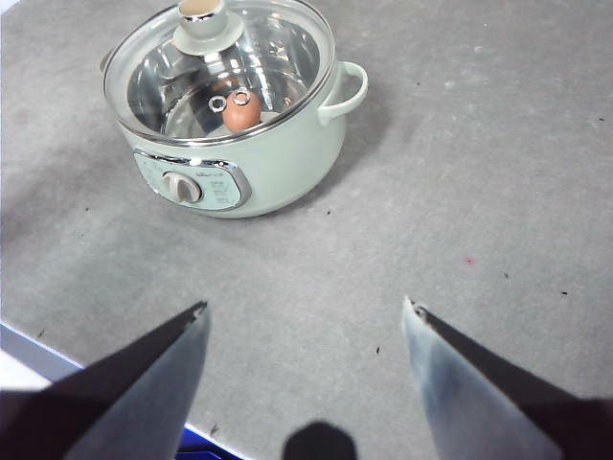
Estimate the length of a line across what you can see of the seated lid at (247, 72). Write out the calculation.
Physical size ≈ 23.2 cm
Edge pixels: (104, 72), (329, 72)
Size in pixels = 329 - 104 = 225 px
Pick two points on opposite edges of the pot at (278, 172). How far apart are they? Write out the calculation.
Physical size ≈ 24.4 cm
Edge pixels: (141, 172), (330, 27)
Size in pixels = √((330 - 141)² + (172 - 27)²) = 238 px
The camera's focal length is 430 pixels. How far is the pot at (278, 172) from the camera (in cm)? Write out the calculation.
Depth = focal length · physical size / size in pixels = 430 · 24.4 / 238 = 44.1 cm
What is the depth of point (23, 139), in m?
0.607
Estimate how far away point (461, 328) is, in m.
0.403
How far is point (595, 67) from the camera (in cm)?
55.9
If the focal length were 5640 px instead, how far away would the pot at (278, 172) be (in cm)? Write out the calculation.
Depth = focal length · physical size / size in pixels = 5640 · 24.4 / 238 = 578.2 cm
